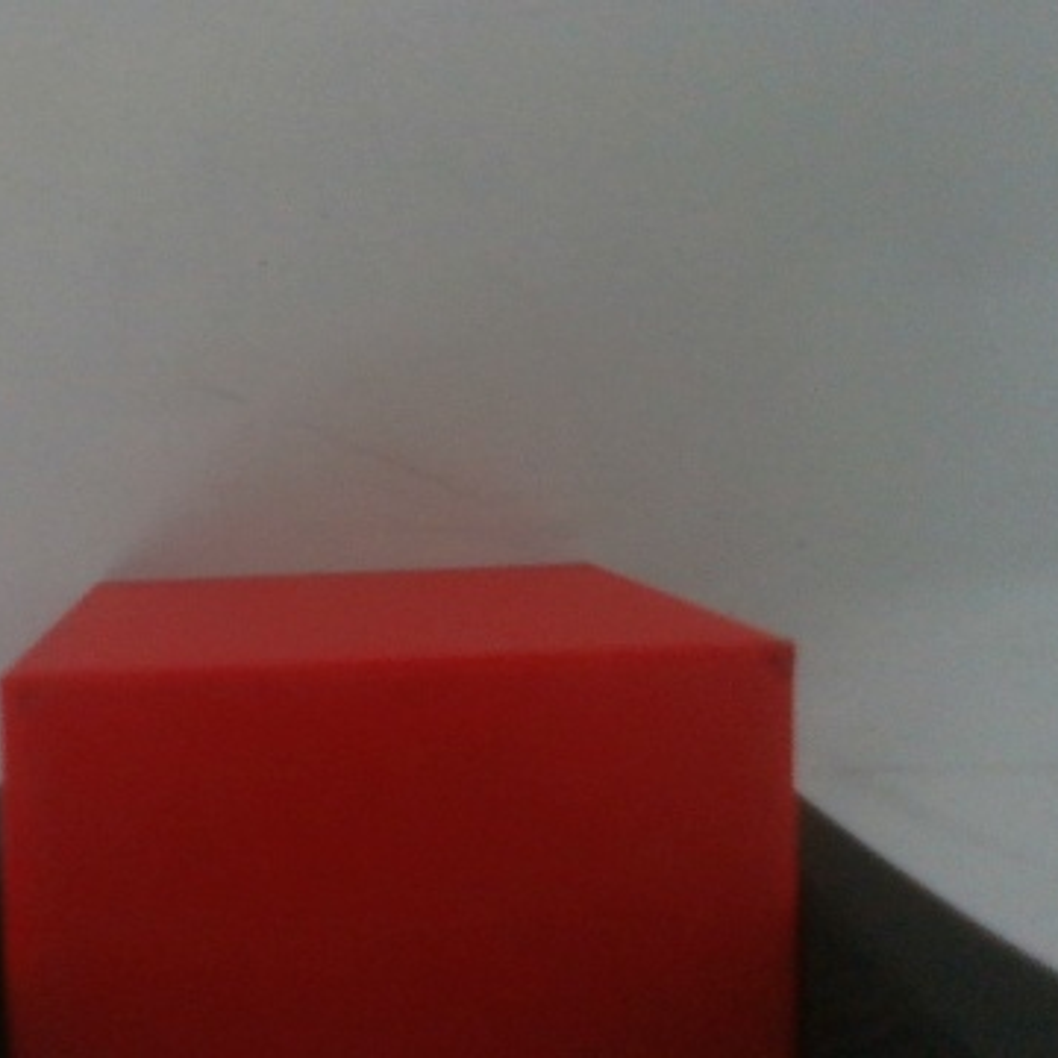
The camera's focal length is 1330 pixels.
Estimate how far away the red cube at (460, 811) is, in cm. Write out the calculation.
Actual size ≈ 5.5 cm
Edge pixels: (1, 811), (794, 811)
Apparent size = 794 - 1 = 793 px
Distance = focal length * actual size / apparent size = 1330 * 5.5 / 793 = 9.2 cm
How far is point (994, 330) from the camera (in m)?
0.140
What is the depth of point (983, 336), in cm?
14.0
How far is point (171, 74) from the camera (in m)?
0.133
